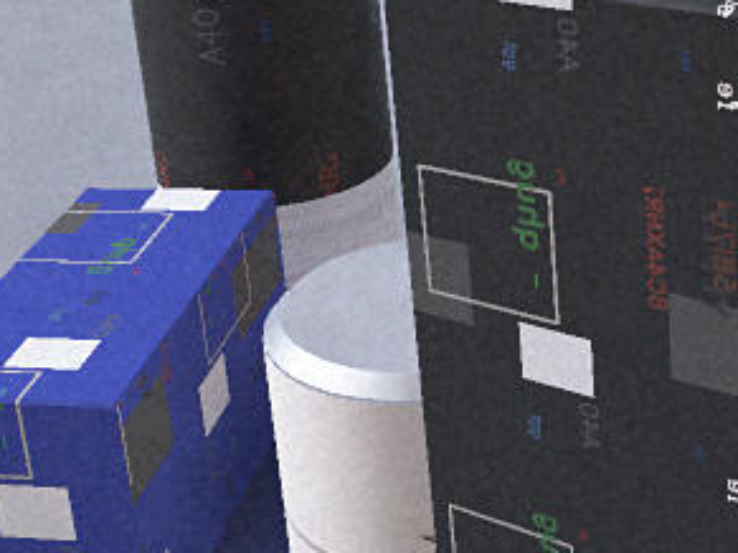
<question>Measure how far point column 188, row 130 and the box @ column 95, row 419 are from each other. Answer in centimeters.</question>
<answer>~19.9 centimetres</answer>
<question>What's the distance to point column 117, row 237 from the camera position, in centimeters?</question>
<answer>~53.8 centimetres</answer>
<question>What's the distance from my viewpoint to the box @ column 95, row 419, in centimeters?</question>
<answer>~44.9 centimetres</answer>
<question>Along the camera's viewing axis, how much farther is point column 163, row 485 than point column 640, row 488, in centimeters?</question>
<answer>~21.5 centimetres</answer>
<question>Which object lies further away from the lens, point column 188, row 130 or point column 310, row 318?</question>
<answer>point column 188, row 130</answer>
<question>Point column 310, row 318 and point column 338, row 356: distance, in centimeters?</question>
<answer>~2.0 centimetres</answer>
<question>Please tell me the depth of point column 546, row 36 as seen from the camera. Answer in centimeters.</question>
<answer>~24.0 centimetres</answer>
